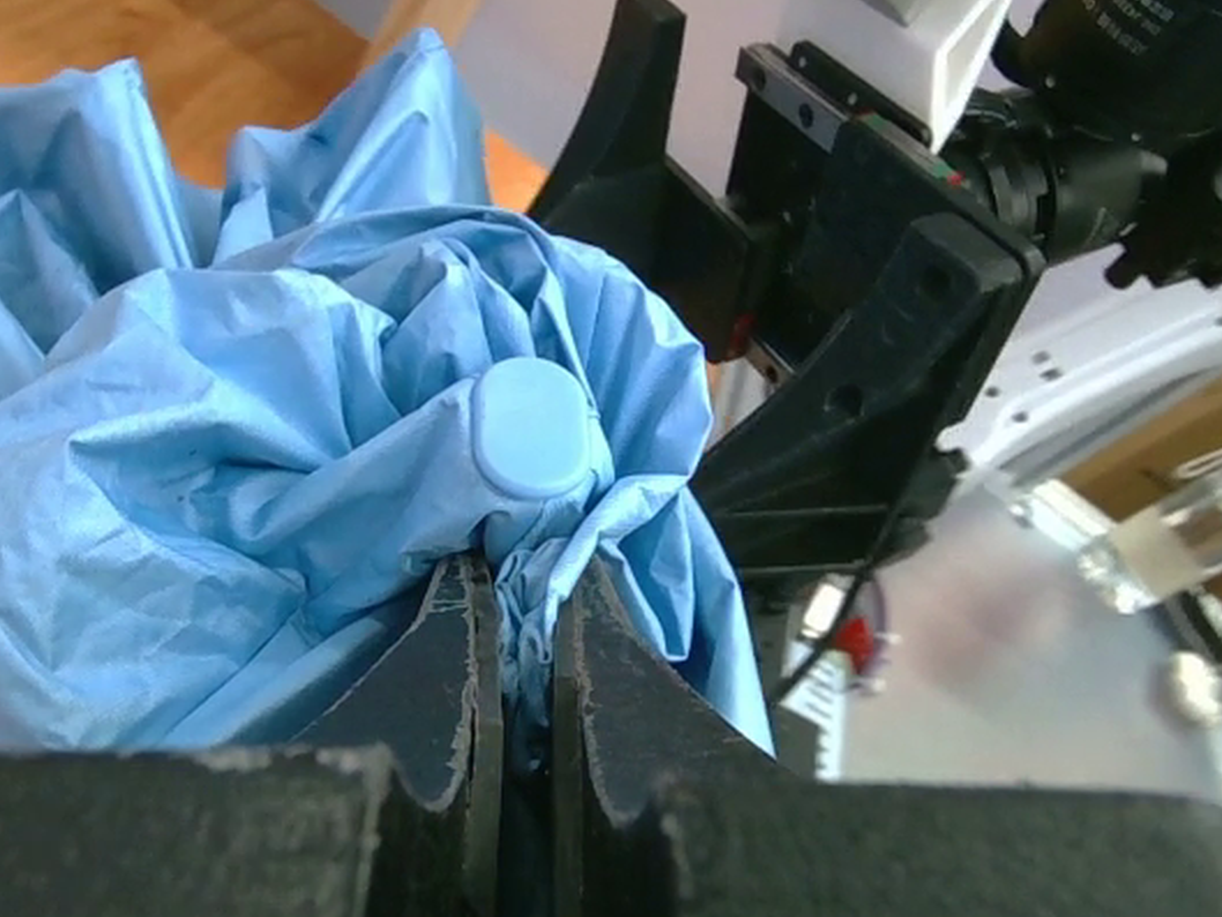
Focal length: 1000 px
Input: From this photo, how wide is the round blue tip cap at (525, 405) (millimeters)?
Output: 15 mm
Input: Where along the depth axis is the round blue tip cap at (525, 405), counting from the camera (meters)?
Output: 0.13 m
